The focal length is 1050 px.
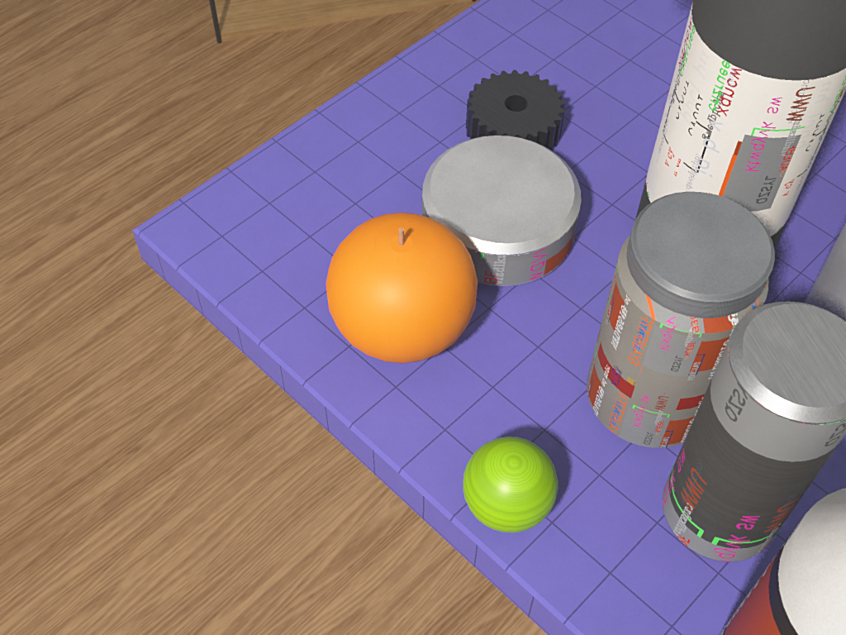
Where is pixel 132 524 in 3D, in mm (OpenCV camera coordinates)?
(-414, 295, 1502)

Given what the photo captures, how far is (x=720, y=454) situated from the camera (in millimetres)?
414

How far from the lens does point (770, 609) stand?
1.228 feet

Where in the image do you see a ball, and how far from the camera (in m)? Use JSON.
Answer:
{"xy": [510, 484], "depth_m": 0.455}

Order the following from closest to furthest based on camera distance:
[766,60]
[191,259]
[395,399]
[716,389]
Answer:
[716,389] < [766,60] < [395,399] < [191,259]

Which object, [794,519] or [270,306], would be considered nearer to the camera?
[794,519]

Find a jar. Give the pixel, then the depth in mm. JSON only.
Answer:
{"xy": [675, 312], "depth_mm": 426}

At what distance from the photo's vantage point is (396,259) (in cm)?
49.0

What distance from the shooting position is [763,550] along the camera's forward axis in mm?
481

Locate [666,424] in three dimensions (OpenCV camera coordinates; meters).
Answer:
(0.112, 0.049, 0.486)

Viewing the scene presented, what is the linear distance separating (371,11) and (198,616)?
1.261 m

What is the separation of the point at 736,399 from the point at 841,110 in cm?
33.6

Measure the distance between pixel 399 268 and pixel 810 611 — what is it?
0.232 meters

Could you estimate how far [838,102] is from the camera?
1.549 ft

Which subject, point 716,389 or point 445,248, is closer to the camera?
point 716,389

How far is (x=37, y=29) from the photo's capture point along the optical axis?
2.115 metres

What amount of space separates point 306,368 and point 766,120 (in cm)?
24.9

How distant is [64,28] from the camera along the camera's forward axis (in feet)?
6.947

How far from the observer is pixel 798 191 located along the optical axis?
0.519 metres
